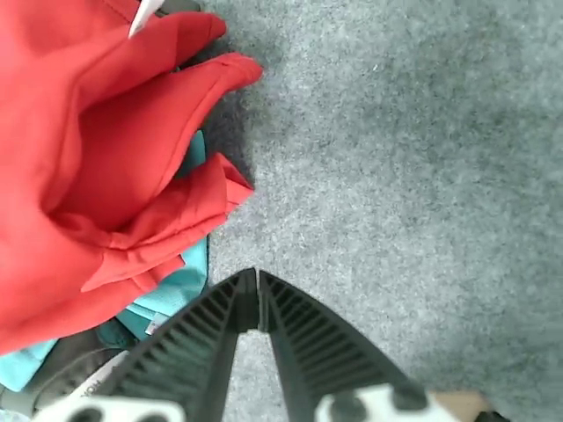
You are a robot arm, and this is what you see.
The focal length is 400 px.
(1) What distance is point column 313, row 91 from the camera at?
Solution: 8.8 inches
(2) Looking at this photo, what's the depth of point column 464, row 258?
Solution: 8.7 inches
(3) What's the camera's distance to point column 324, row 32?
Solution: 8.6 inches
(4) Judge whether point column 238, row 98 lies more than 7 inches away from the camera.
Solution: Yes
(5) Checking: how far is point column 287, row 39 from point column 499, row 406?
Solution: 9.5 inches
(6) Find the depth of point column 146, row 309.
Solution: 8.7 inches
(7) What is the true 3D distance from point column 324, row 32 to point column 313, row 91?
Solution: 1.2 inches
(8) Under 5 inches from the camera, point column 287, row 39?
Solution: No
